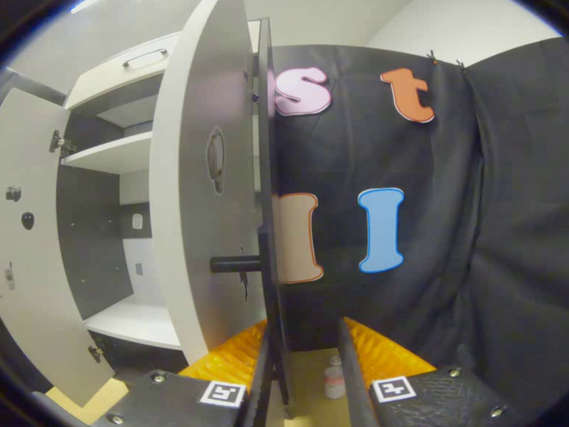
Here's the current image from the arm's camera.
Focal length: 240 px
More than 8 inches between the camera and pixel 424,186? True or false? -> True.
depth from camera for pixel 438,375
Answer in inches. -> Looks like 2.1 inches.
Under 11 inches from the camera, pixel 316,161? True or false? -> False.
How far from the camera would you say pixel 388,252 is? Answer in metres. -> Pixel 388,252 sits about 0.474 metres away.
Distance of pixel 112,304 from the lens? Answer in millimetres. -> Around 379 millimetres.
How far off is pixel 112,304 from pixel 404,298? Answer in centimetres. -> Estimated: 67.6 centimetres.
